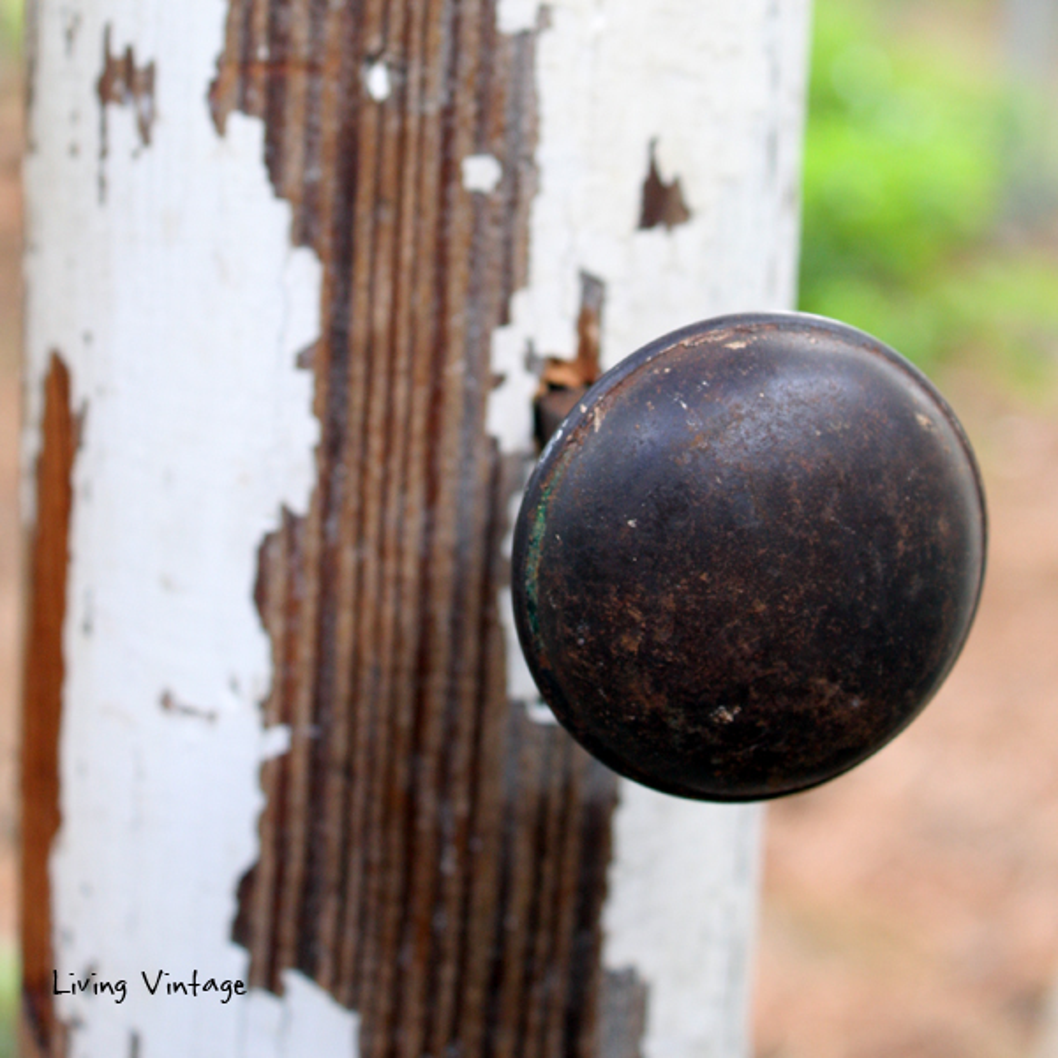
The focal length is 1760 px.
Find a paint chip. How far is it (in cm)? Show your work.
Location: (662, 198)
Edges: (651, 141), (669, 230)
Size in the image = √((669 − 651)² + (230 − 141)²) = 91 px
True size ≈ 1.2 cm
Depth = focal length × true size ÷ size in the image = 1760 × 1.2 ÷ 91 = 23.2 cm
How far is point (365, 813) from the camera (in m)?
0.236
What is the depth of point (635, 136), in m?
0.228
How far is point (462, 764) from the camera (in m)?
0.237
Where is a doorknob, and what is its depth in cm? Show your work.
Location: (748, 558)
Edges: (603, 762), (896, 353)
Size in the image = √((896 − 603)² + (762 − 353)²) = 503 px
True size ≈ 5.7 cm
Depth = focal length × true size ÷ size in the image = 1760 × 5.7 ÷ 503 = 19.9 cm
